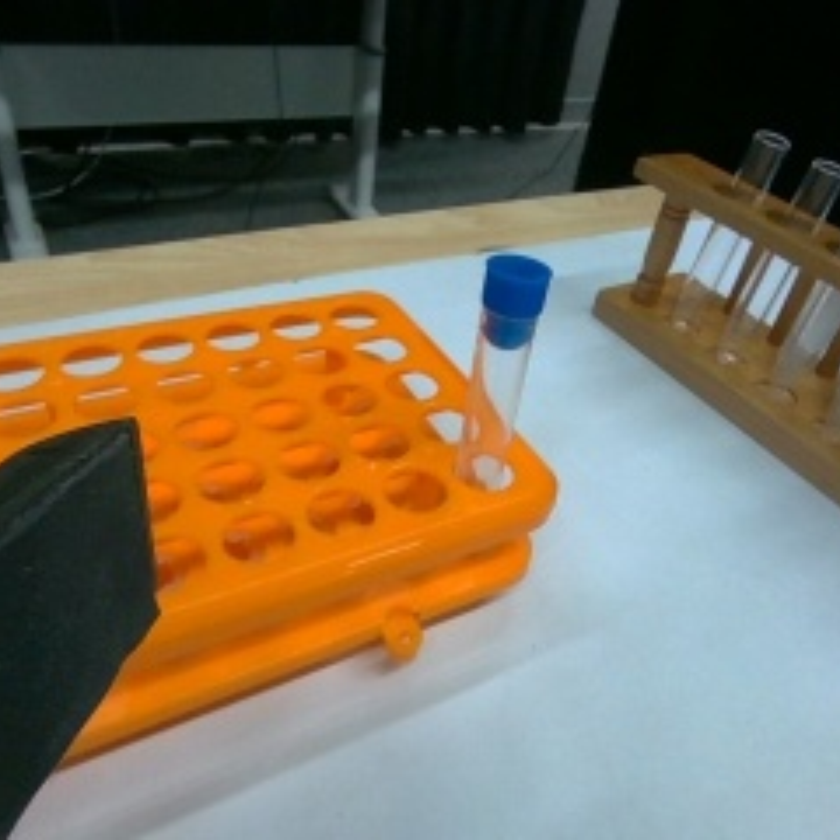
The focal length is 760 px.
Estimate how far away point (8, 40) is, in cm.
158.0
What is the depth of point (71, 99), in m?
1.459
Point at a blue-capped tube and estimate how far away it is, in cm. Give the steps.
Pixel: (502, 365)
Edges: (473, 364), (528, 375)
Apparent size = sqrt((528 - 473)^2 + (375 - 364)^2) = 56 px
True size ≈ 1.5 cm
Distance from the camera = focal length * true size / apparent size = 760 * 1.5 / 56 = 20.4 cm
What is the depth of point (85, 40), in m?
1.650
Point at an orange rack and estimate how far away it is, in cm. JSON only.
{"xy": [236, 439], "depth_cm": 21.8}
